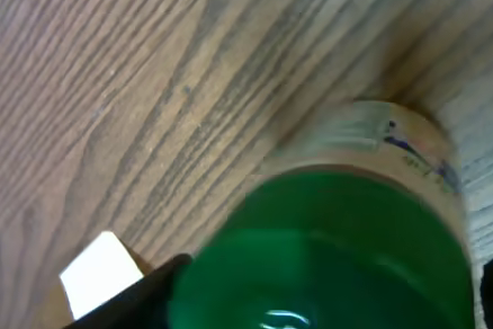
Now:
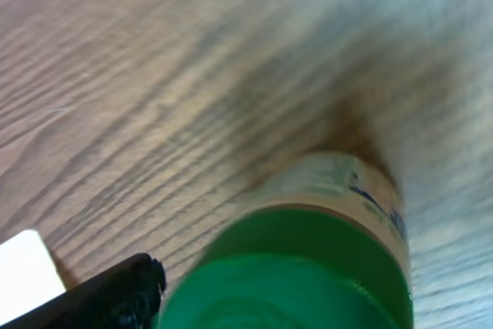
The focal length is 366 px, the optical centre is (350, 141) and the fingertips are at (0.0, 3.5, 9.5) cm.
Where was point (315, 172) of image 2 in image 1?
[343, 125]
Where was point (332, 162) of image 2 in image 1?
[364, 112]
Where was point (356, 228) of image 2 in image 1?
[391, 188]
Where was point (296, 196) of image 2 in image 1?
[319, 155]
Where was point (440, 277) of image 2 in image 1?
out of view
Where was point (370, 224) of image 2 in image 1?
[411, 182]
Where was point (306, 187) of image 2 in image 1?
[330, 143]
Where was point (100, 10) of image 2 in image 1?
[107, 0]
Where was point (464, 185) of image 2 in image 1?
out of view
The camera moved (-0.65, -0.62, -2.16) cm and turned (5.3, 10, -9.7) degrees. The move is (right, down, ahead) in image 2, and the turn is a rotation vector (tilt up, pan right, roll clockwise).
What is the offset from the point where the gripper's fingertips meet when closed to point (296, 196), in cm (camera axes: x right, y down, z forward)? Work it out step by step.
Same point in image 1: (319, 155)
Lens distortion: small
Corrected for the turn = (319, 155) rotated by (-5.3, -10, 9.7) degrees = (248, 179)
Parallax in x = 248 - 296 = -48 px
Pixels from centre = 248 - 350 = -102 px
Depth = (focal length · move right - pixels from centre · move ahead) / parallax = (366 · (-0.65) - (-102) · (-2.16)) / (-48) = (-237.9 - 220.32) / (-48) = -458.22 / (-48) = 9.5 cm
Right of the camera = (x - centre x) · depth / focal length = (296 - 350) · 9.5 / 366 = -1.4 cm
Down from the camera = (y - centre y) · depth / focal length = (196 - 141) · 9.5 / 366 = 1.4 cm
Offset = (right, down, depth) - fingertips = (-1.4, 1.4, 9.5) - (0.0, 3.5, 9.5) = (-1.4, -2.1, 0.0) cm
Between the fingers? no
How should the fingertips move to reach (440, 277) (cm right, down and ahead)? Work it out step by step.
Same point in image 1: out of view, so can't triangulate
Depth ≈ 17.2 cm
Right of the camera = (x - centre x) · depth / focal length = (440 - 350) · 17.2 / 366 = 4.2 cm
Down from the camera = (y - centre y) · depth / focal length = (277 - 141) · 17.2 / 366 = 6.4 cm
Offset = (right, down, depth) - fingertips = (4.2, 6.4, 17.2) - (0.0, 3.5, 9.5) = (4.2, 2.9, 7.7) cm
Between the fingers? no
